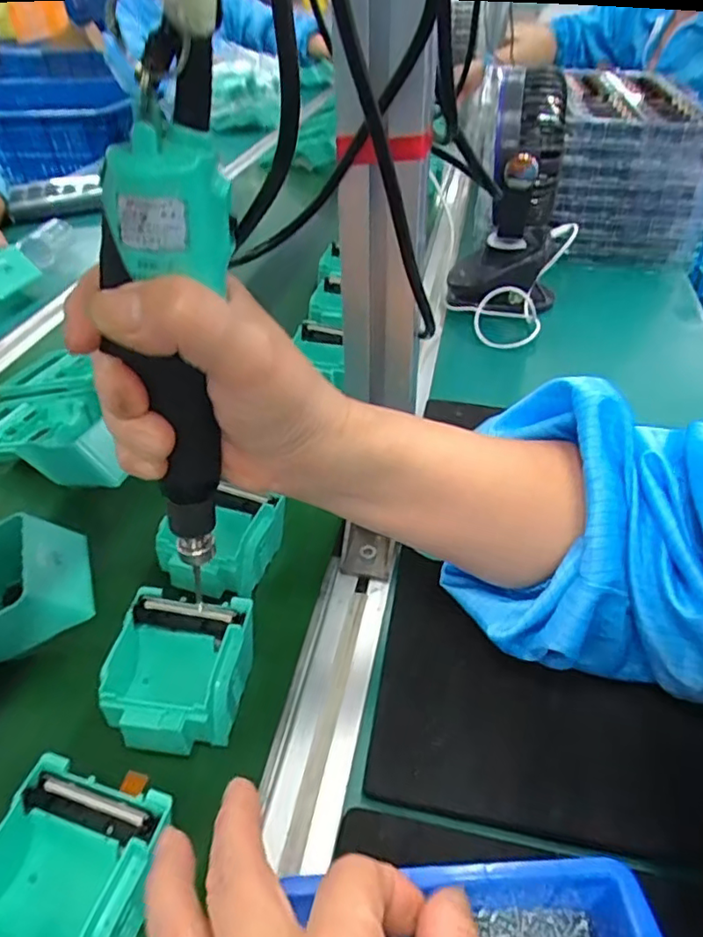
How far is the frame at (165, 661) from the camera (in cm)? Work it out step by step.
Edges: (175, 594), (175, 756)
Actual size parallel to the image plane ≈ 9.6 cm
Size in the image = 756 - 594 = 162 px
Focal length ≈ 600 px
Distance = focal length * actual size / size in the image = 600 * 9.6 / 162 = 35.6 cm
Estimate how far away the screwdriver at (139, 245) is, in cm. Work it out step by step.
Edges: (184, 128), (184, 563)
Actual size parallel to the image plane ≈ 17.4 cm
Size in the image = 563 - 128 = 435 px
Distance = focal length * actual size / size in the image = 600 * 17.4 / 435 = 24.0 cm
